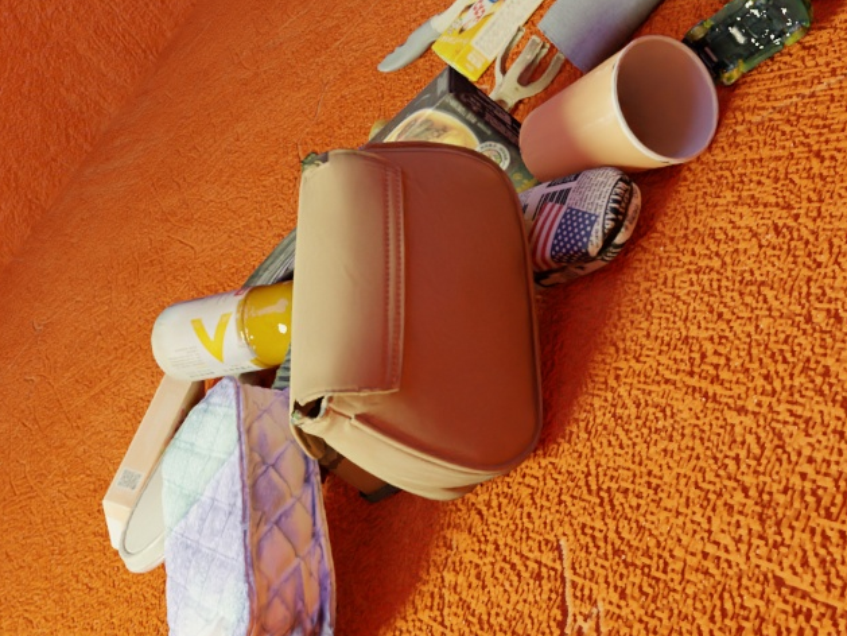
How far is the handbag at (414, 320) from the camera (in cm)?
70.8
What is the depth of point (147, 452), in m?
1.05
